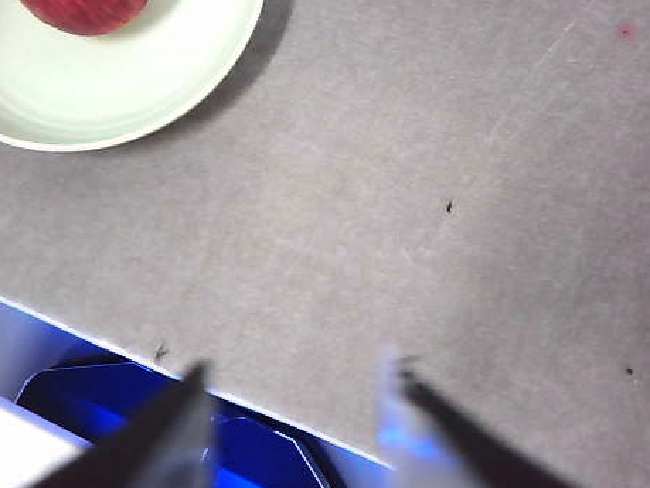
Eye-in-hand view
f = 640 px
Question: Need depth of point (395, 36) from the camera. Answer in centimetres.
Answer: Close to 35.2 cm.

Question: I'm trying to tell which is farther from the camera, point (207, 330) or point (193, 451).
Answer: Point (207, 330) is the more distant one.

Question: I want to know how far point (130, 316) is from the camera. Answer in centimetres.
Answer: Around 32.2 cm.

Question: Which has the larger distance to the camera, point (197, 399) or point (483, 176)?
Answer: Looks like point (483, 176).

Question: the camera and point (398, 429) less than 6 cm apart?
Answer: no

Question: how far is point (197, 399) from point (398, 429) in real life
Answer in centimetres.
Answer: Best guess: 3.6 cm.

